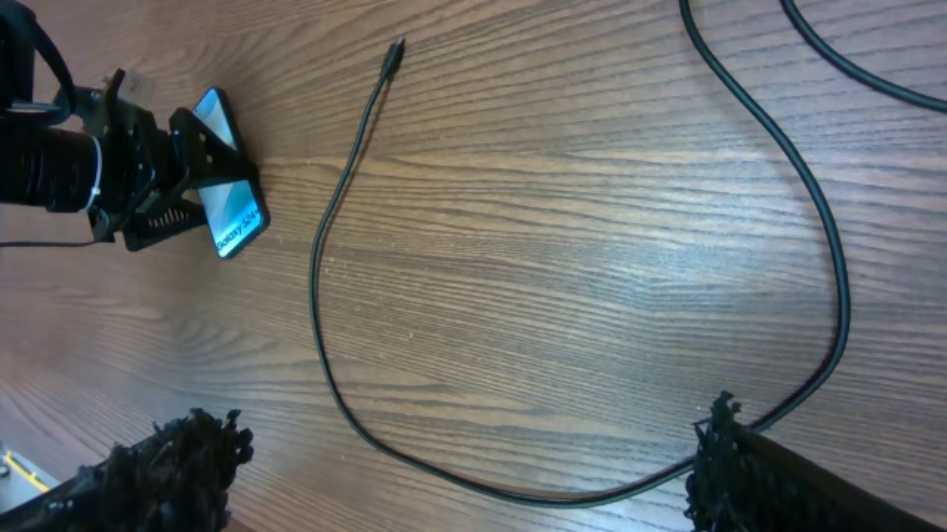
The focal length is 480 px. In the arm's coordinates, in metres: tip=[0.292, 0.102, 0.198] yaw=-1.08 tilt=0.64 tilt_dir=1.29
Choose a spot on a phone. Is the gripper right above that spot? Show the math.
Phone: at (234, 209)
Where the gripper would land: (639, 324)
Gap right in the picture ≈ -0.355 m
Gap up in the picture ≈ 0.082 m
Picture right, in the arm's axes = (cos(yaw), sin(yaw)) = (cos(-1.08), sin(-1.08)) = (0.471, -0.882)
Picture up, in the arm's axes = (-sin(yaw), cos(yaw)) = (0.882, 0.471)
Move = gap right × picture right + gap up × picture up = -0.355 × (0.471, -0.882) + 0.082 × (0.882, 0.471) = (-0.095, 0.352) m
New position = tip + move = (0.292, 0.102) + (-0.095, 0.352) = (0.197, 0.454) m
Length of the move = √((-0.095)² + 0.352²) = 0.365 m
Lined up (within 0.02 m)? 0.365 ≥ 0.02, so no
